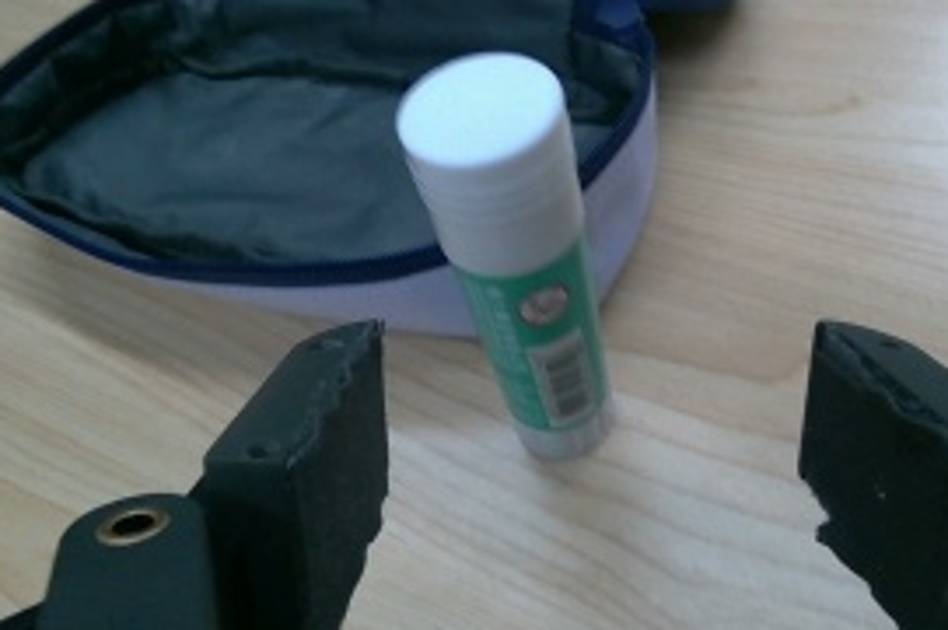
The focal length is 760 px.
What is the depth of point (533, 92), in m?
0.11
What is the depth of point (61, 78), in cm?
26.3
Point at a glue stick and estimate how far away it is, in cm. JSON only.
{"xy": [515, 253], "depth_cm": 12.3}
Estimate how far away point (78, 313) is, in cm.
24.1
